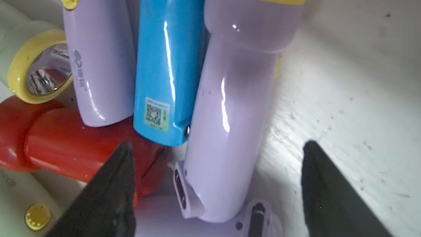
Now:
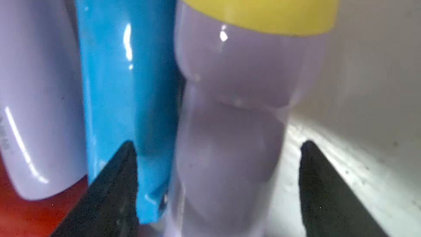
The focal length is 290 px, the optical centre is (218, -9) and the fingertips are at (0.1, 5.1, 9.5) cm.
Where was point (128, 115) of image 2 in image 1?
[170, 63]
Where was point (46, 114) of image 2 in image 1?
[110, 65]
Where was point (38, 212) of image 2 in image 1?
[94, 140]
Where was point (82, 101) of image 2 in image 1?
[135, 58]
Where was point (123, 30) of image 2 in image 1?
[173, 3]
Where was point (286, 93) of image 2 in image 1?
[275, 42]
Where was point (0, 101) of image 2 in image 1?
[81, 52]
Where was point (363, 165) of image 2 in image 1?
[329, 115]
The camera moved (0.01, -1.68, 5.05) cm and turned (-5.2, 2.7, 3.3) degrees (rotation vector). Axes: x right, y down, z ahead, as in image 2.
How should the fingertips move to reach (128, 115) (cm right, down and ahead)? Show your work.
In image 1: (170, 63)
Lens distortion: small
Without the rotation = (170, 63) rotated by (5.2, -2.7, -3.3) degrees = (160, 39)
Parallax in y = 39 - 115 = -76 px
Pixels from centre = 39 - (-9) = 48 px
Depth = (focal length * move down - pixels from centre * move ahead) / parallax = (290 * (-1.68) - 48 * 5.05) / (-76) = (-487.2 - 242.4) / (-76) = -729.6 / (-76) = 9.6 cm
Right of the camera ~ -3.0 cm
Down from the camera ~ 3.8 cm
From the fingertips = (right, down, depth) - fingertips = (-3.0, 3.8, 9.6) - (0.1, 5.1, 9.5) = (-3.1, -1.3, 0.1) cm
If I closed now, would that point be between the fingertips? maybe
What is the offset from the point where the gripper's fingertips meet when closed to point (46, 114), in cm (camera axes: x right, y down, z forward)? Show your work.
In image 1: (110, 65)
Lens distortion: small
Without the rotation = (110, 65) rotated by (5.2, -2.7, -3.3) degrees = (100, 45)
Parallax in y = 45 - 114 = -69 px
Pixels from centre = 45 - (-9) = 54 px
Depth = (focal length * move down - pixels from centre * move ahead) / parallax = (290 * (-1.68) - 54 * 5.05) / (-69) = (-487.2 - 272.7) / (-69) = -759.9 / (-69) = 11.0 cm
Right of the camera ~ -6.5 cm
Down from the camera ~ 4.4 cm
From the fingertips = (right, down, depth) - fingertips = (-6.5, 4.4, 11.0) - (0.1, 5.1, 9.5) = (-6.6, -0.7, 1.5) cm
If I closed now, would that point be between the fingertips? no
